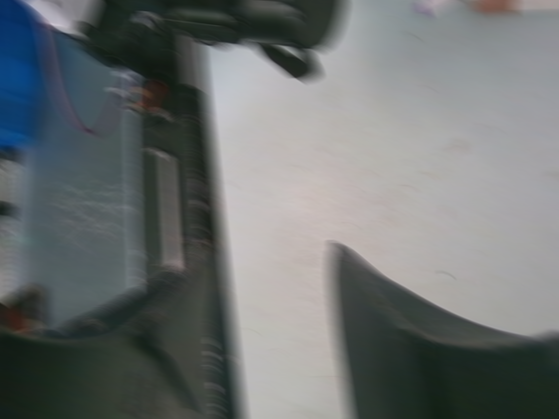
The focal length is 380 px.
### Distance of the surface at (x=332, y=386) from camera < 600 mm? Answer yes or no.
yes

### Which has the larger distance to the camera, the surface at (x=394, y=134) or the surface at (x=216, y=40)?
surface at (x=394, y=134)

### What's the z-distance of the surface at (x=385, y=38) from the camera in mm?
375

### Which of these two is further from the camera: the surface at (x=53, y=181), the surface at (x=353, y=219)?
surface at (x=53, y=181)

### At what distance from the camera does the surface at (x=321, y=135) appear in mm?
396

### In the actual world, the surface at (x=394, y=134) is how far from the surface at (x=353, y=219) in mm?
88

